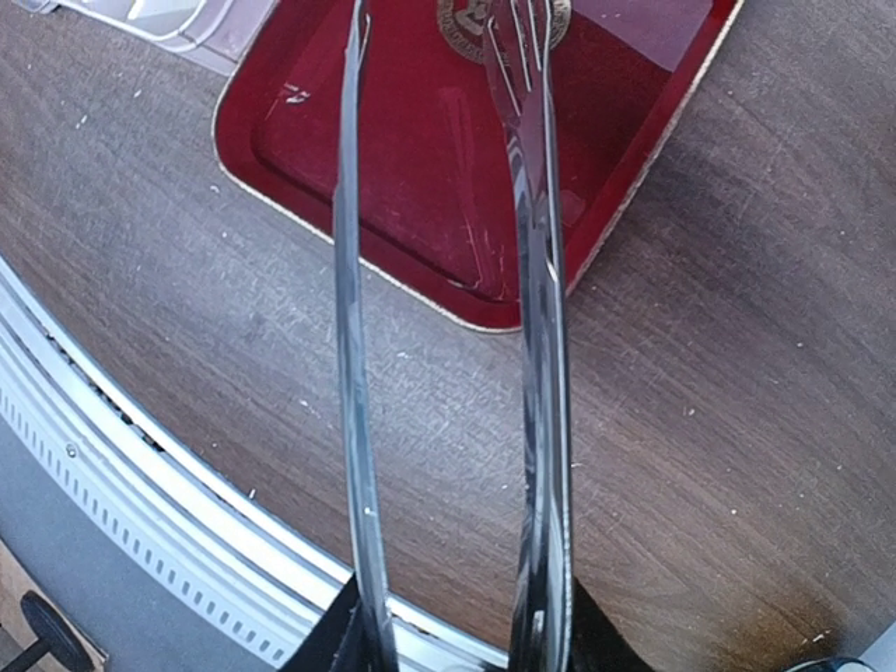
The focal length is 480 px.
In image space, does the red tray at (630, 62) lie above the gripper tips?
Yes.

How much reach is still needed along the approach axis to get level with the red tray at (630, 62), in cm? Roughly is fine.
Estimated 13 centimeters.

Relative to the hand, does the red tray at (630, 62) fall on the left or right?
Confirmed: right.

